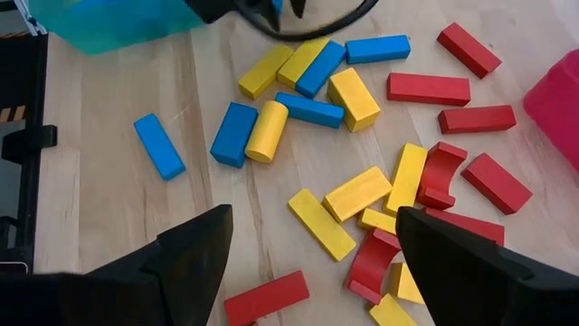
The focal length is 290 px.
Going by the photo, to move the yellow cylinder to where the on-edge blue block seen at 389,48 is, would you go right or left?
right
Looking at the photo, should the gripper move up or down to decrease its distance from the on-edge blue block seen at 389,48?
up
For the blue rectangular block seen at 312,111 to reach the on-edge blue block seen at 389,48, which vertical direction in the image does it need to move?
up
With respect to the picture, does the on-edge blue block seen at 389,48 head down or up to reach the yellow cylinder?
down
